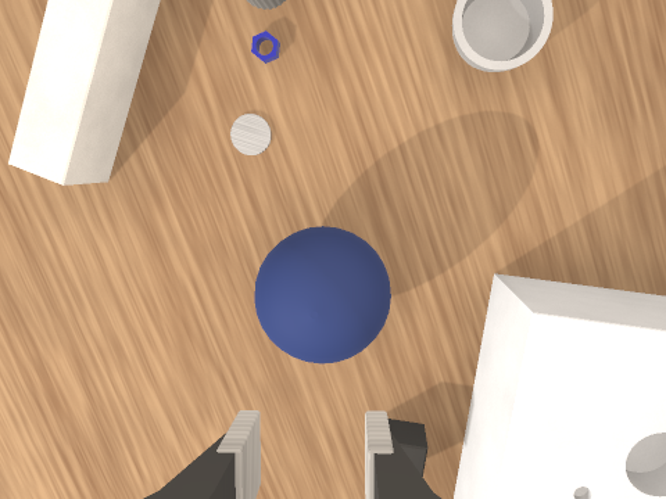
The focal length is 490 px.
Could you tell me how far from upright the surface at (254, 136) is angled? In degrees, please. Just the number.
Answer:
90
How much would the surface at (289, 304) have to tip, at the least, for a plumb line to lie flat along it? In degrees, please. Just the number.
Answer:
68
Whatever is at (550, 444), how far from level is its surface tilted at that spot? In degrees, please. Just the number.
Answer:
0
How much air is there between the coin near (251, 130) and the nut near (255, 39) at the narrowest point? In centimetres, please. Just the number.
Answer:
2.6
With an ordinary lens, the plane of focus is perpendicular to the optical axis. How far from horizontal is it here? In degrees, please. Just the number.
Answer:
12
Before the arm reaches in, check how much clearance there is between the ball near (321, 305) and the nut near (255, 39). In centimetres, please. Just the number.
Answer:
8.9
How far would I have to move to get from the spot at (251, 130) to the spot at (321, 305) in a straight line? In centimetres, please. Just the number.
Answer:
10.9
